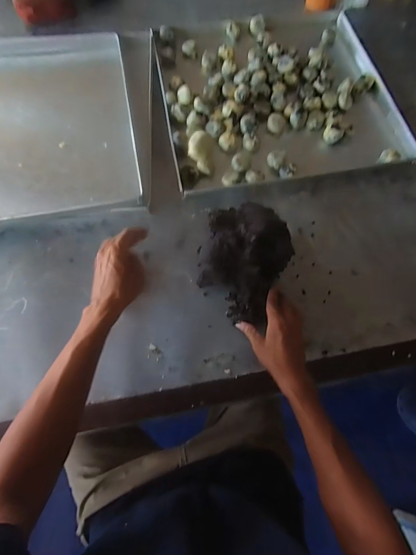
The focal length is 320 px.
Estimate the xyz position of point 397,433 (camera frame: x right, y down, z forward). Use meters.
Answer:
(0.657, 0.540, 1.152)

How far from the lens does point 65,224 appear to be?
24.67 inches

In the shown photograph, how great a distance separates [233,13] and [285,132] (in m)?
0.467

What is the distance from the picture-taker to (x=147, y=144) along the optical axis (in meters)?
0.661

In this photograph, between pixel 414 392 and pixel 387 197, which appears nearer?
pixel 387 197

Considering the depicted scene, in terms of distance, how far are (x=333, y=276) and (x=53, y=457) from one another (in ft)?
1.684

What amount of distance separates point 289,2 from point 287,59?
33.1cm

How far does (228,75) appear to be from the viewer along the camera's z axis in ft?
2.512

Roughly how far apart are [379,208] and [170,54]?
608mm

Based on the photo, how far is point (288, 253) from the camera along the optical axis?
0.540 metres

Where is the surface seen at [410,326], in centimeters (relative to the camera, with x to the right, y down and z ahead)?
(34.4, 8.2, 56.4)

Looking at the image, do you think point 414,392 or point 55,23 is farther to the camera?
point 414,392

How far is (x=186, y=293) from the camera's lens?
57.9 centimetres

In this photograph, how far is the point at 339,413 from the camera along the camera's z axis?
1284 millimetres

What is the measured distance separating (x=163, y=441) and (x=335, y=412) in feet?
2.990

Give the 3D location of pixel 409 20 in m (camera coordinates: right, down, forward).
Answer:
(0.536, -0.689, 0.877)

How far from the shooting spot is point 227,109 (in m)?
0.689

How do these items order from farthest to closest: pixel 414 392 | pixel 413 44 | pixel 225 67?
pixel 414 392, pixel 413 44, pixel 225 67

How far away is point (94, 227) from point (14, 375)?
29.2 cm

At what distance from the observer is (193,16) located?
890 millimetres

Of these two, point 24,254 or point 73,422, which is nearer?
point 73,422

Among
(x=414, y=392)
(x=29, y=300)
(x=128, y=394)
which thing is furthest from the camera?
(x=414, y=392)

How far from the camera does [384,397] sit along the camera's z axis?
1189 millimetres
